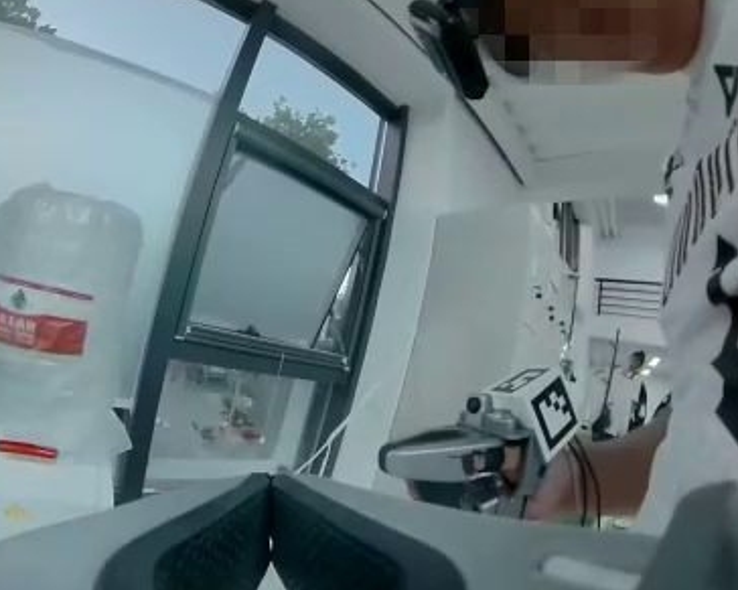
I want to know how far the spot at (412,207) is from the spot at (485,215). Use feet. ~1.3 ft
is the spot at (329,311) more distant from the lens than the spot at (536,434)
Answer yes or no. Yes
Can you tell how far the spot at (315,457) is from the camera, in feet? ~4.6 ft
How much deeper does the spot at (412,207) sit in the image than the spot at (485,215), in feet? ~0.9 ft
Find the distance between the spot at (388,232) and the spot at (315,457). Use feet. ~3.9 ft
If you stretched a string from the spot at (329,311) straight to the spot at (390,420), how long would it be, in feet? ~2.0 ft
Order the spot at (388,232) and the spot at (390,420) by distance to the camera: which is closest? The spot at (390,420)
